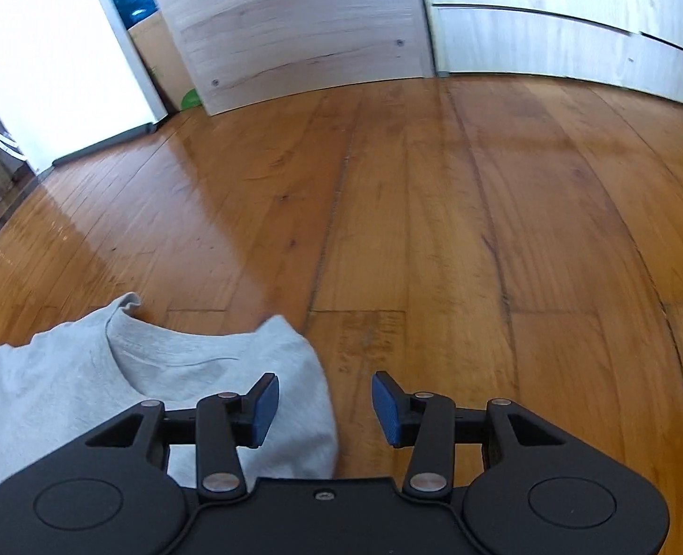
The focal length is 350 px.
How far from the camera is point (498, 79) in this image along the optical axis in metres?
0.55

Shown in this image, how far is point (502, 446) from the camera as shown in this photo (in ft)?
0.22

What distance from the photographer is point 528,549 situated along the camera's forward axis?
0.04 metres

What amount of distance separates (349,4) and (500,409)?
0.66 m

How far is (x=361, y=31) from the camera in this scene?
1.740 feet

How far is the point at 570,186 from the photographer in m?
0.34

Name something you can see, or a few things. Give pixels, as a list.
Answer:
- wood floor (424, 201)
- collar (174, 352)

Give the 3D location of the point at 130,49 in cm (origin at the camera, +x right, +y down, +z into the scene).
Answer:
(-50.6, -58.3, 62.6)

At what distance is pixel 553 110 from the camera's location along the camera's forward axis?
0.46 metres

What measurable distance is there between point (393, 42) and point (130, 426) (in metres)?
0.68

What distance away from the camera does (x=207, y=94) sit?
2.168 ft

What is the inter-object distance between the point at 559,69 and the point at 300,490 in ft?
2.55

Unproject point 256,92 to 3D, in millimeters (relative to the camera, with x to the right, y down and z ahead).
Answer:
(-170, -386, 650)

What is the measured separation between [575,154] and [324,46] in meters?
0.47

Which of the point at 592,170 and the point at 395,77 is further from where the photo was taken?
the point at 395,77

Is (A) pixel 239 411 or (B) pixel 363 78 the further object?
(B) pixel 363 78

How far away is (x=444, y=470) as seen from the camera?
59 millimetres

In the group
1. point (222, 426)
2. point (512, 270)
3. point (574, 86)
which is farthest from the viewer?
point (574, 86)
